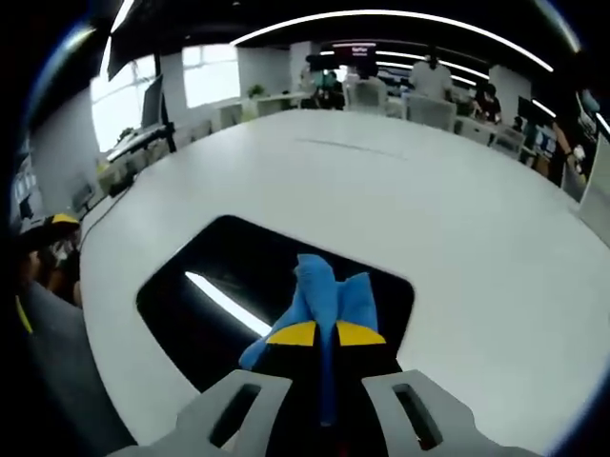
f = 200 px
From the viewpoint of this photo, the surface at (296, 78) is 4.774 meters away.
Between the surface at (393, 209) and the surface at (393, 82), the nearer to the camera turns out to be the surface at (393, 209).
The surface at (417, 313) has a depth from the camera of 0.134 meters.
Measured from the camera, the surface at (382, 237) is 0.201 meters away.
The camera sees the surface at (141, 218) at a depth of 0.252 meters.
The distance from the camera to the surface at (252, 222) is 0.217 meters.
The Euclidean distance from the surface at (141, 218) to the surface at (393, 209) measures 0.397 meters.
